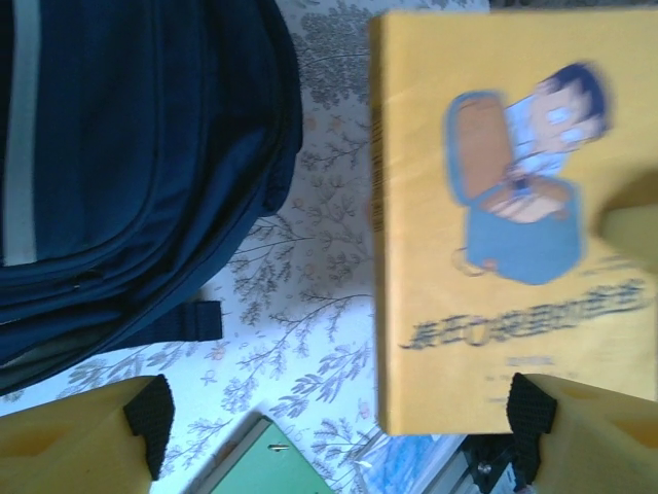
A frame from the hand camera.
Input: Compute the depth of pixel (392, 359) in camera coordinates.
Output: 0.204 m.
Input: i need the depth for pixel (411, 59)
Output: 0.176 m.
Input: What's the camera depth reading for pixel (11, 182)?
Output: 0.154 m.
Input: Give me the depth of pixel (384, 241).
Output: 0.192 m.
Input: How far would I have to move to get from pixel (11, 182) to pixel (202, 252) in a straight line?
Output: 0.085 m.
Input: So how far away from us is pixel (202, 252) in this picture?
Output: 0.212 m.
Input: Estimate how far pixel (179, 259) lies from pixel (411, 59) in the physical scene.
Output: 0.147 m.
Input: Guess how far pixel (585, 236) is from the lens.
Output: 0.200 m.
